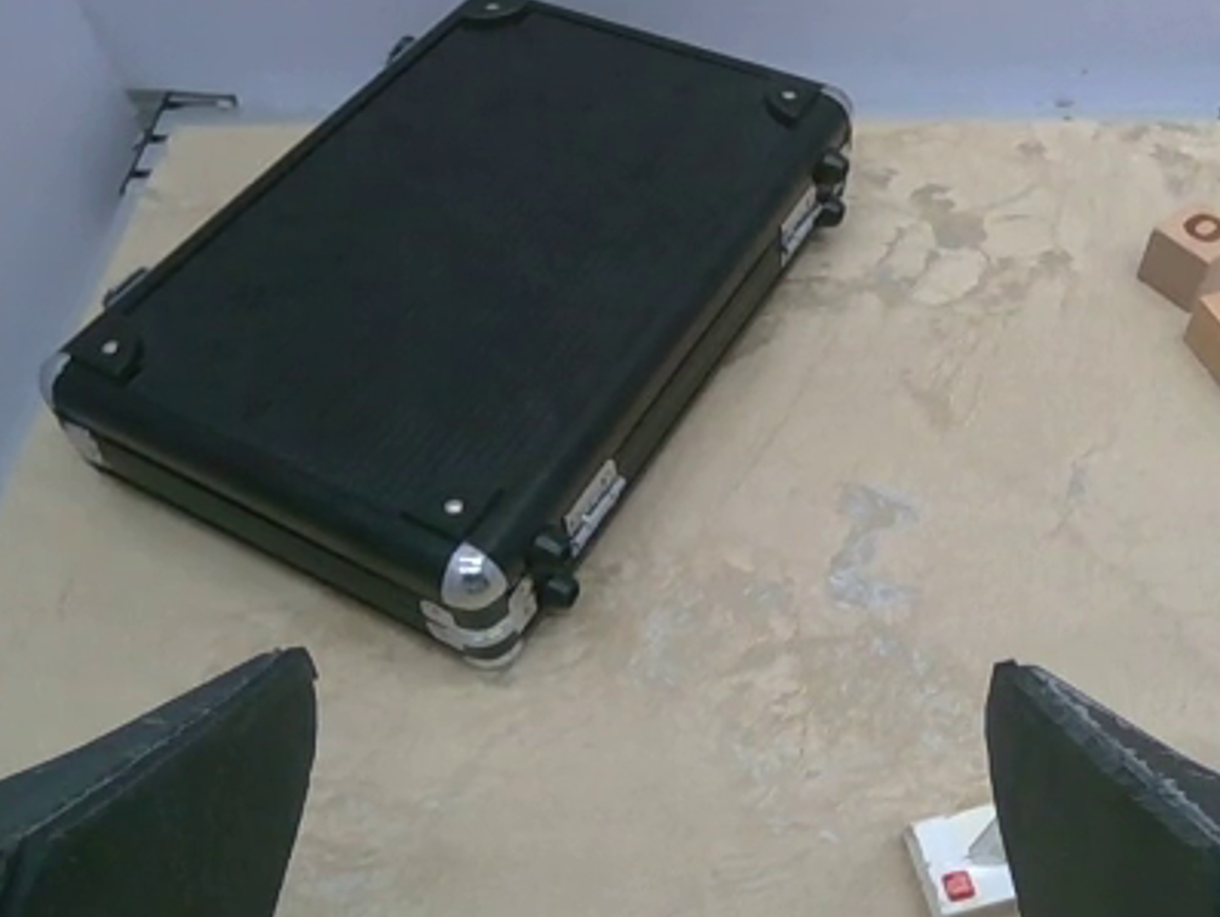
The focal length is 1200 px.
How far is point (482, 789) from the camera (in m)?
0.40
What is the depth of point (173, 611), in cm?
44.3
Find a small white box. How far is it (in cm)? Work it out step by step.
Position in the image: (957, 863)
Edges: (947, 816), (972, 914)
Apparent size = sqrt((972 - 947)^2 + (914 - 816)^2) = 101 px
Real size ≈ 3.0 cm
Depth = focal length * real size / apparent size = 1200 * 3.0 / 101 = 35.6 cm
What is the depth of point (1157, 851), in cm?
9.5
